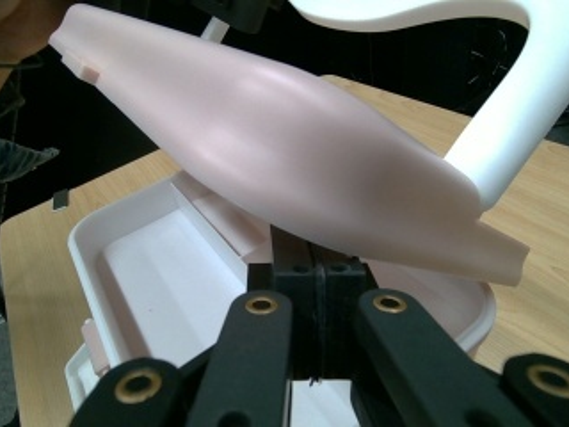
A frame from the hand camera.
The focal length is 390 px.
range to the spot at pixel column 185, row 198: 27.3 centimetres
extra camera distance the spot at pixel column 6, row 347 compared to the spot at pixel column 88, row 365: 84.0 centimetres
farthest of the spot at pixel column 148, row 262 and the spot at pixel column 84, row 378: the spot at pixel column 84, row 378
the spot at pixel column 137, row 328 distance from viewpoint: 21.6 centimetres
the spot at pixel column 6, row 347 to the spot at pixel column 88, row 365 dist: 112.7 centimetres
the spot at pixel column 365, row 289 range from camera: 8.1 centimetres
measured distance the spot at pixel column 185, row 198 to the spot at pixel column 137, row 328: 9.6 centimetres
